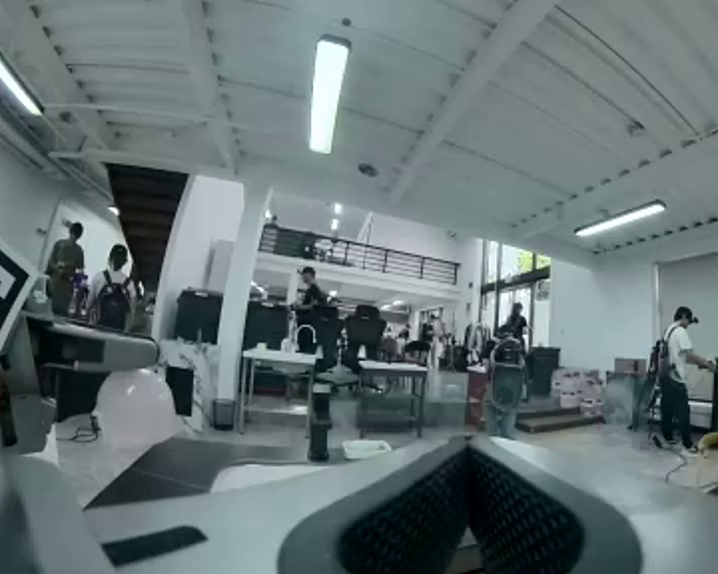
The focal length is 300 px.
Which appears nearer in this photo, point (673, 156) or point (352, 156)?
point (673, 156)

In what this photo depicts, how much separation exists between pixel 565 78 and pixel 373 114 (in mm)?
2027

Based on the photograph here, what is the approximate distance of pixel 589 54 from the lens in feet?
5.14

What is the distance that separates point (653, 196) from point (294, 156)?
5398mm

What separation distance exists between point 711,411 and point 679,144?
14.372ft

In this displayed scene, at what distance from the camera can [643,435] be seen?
10.629 ft

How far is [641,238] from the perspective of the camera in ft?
13.87

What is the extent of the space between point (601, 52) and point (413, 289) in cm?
628.4

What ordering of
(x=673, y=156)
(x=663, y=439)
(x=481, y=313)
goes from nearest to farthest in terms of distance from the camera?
(x=673, y=156)
(x=663, y=439)
(x=481, y=313)

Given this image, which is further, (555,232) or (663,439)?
(555,232)

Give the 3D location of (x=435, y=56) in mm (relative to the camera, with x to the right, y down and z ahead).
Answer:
(524, -2000, 2208)

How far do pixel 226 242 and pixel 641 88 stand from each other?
22.624 ft

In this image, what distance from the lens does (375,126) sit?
134.07 inches

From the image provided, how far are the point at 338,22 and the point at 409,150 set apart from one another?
188.9cm

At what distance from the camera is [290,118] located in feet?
11.69

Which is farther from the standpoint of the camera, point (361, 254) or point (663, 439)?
point (361, 254)

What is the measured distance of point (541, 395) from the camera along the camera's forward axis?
5612mm

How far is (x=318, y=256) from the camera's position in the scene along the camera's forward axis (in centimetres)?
786.1

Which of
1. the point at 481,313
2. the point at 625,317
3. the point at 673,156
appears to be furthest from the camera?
the point at 481,313

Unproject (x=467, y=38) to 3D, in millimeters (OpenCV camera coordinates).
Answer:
(713, -2011, 1922)

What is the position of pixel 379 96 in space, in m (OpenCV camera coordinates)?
(0.112, -1.957, 2.889)

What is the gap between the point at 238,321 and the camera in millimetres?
4347

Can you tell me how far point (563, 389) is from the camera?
4.96m
